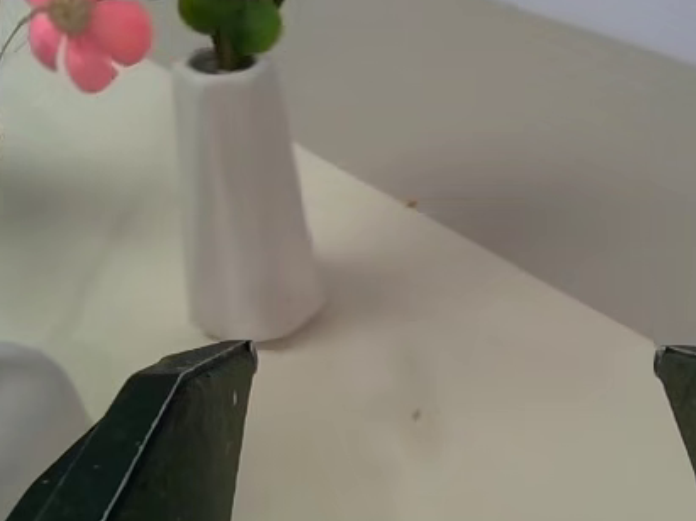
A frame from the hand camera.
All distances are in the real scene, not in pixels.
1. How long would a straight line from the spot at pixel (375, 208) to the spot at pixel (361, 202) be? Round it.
0.01 metres.
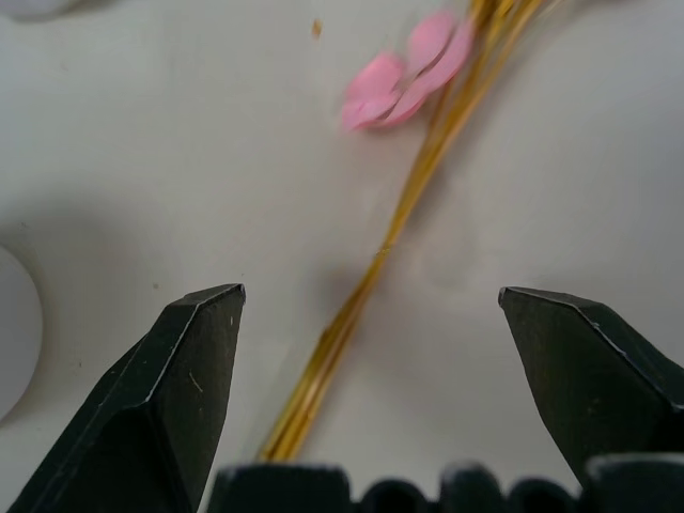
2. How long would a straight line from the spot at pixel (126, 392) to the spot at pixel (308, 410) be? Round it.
0.08 metres.
